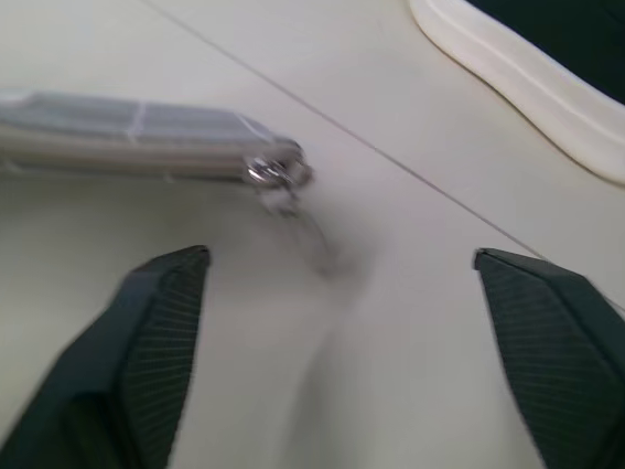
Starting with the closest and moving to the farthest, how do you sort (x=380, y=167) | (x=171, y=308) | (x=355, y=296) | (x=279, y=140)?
(x=171, y=308)
(x=279, y=140)
(x=355, y=296)
(x=380, y=167)

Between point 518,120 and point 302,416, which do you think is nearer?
point 302,416

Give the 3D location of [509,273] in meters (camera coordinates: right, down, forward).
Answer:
(0.039, 0.008, 0.087)

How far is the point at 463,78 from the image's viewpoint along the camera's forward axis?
0.30m

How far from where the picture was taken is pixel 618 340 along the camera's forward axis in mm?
62

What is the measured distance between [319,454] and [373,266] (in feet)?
0.24

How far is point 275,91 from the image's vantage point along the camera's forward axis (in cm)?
25.6

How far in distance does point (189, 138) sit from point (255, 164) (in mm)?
23

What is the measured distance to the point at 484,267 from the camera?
3.91 inches

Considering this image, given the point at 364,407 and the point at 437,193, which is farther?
the point at 437,193

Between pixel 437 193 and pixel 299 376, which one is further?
pixel 437 193

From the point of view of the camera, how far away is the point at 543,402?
7.3 centimetres

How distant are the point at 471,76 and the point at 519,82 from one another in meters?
0.04

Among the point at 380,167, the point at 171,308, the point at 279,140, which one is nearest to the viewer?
the point at 171,308

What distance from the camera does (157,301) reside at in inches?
2.67

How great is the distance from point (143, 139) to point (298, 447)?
0.10m

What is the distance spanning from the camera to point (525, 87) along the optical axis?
0.27 m

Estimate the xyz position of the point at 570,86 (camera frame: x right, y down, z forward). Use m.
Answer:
(0.147, -0.084, 0.251)

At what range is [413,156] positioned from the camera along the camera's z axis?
0.24m

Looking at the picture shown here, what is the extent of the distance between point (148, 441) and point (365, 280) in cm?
11.8

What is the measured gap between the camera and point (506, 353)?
0.285 ft

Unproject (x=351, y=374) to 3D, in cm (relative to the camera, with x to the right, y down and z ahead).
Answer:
(1.3, 4.8, 15.0)
